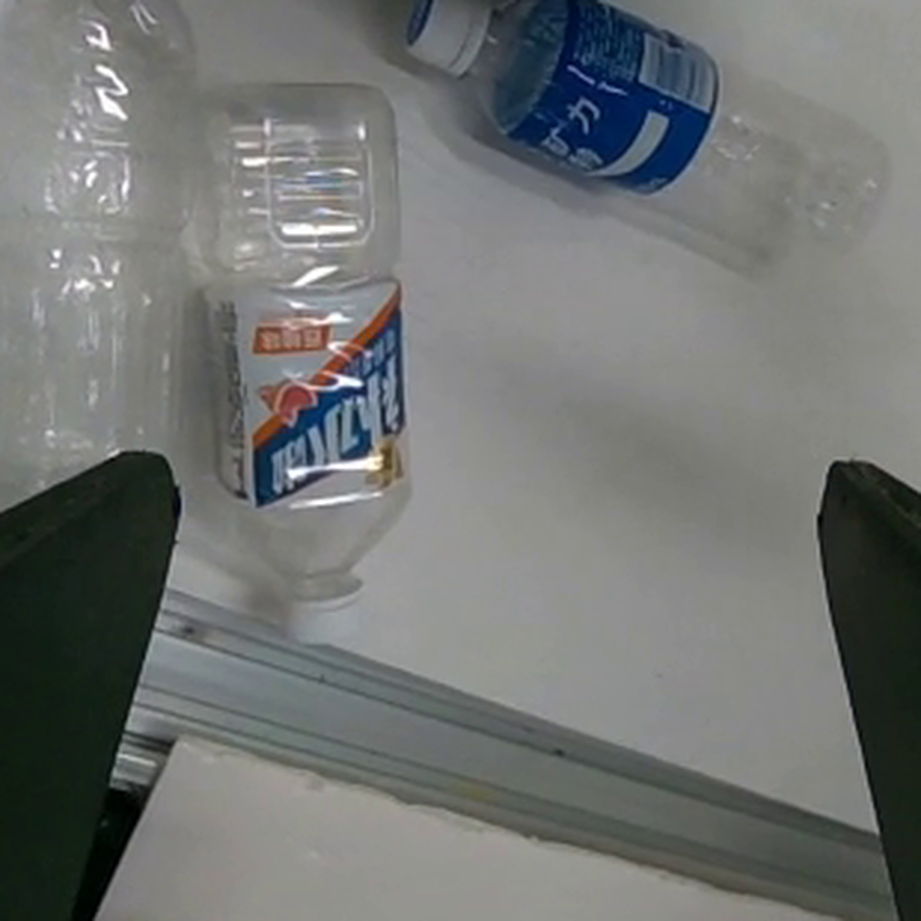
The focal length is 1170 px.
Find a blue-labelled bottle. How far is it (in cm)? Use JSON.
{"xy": [744, 167], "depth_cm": 53.1}
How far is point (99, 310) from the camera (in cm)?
37.0
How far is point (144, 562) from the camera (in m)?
0.14
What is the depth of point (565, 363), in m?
0.50
